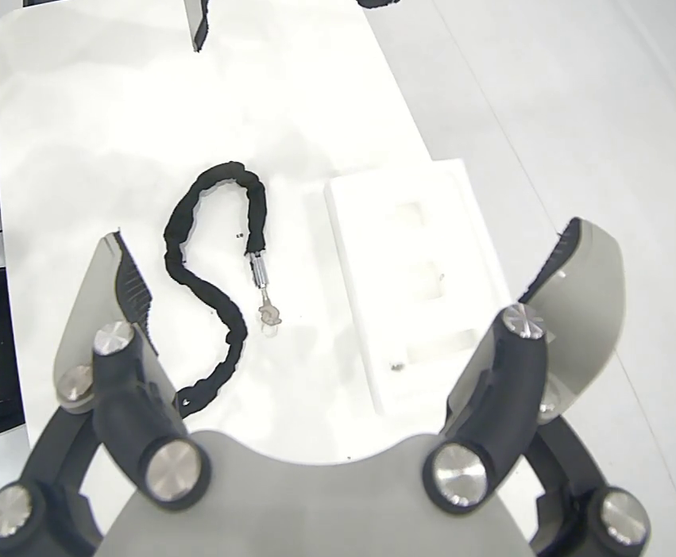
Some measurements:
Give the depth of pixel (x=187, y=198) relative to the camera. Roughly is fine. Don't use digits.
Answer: Forty-eight centimetres
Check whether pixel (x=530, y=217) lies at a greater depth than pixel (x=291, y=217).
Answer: Yes
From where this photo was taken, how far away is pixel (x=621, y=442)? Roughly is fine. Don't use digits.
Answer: One hundred nineteen centimetres
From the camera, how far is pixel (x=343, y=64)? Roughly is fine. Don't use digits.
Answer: Fifty-seven centimetres
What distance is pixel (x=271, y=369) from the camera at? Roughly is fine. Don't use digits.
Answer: Forty-nine centimetres
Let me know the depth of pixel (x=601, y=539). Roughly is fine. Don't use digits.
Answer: Seven centimetres
